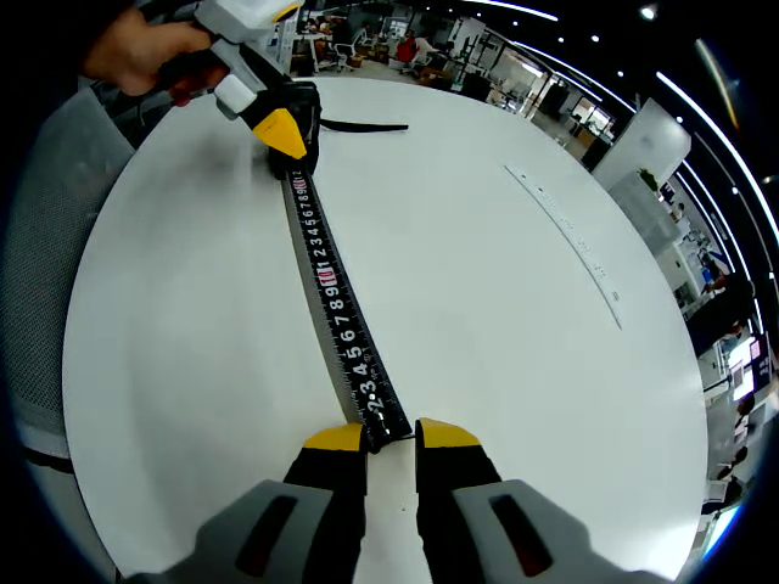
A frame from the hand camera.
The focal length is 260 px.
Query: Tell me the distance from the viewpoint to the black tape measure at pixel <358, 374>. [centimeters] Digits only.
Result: 12.6
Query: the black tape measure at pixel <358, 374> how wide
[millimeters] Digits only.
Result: 26
